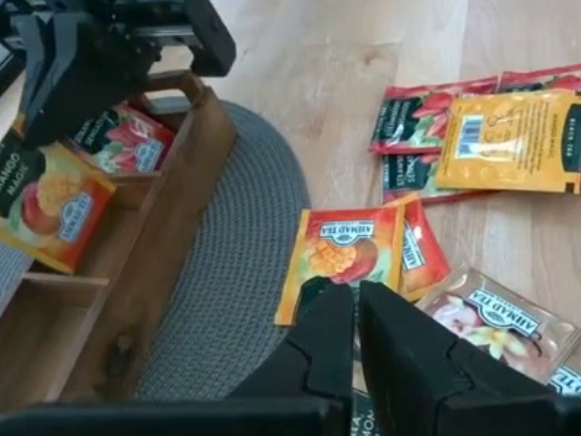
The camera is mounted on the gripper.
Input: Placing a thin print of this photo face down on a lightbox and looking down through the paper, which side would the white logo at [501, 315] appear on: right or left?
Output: Left
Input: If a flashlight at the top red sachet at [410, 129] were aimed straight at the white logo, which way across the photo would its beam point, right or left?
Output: Right
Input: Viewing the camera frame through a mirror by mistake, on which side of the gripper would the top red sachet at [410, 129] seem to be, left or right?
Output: Left
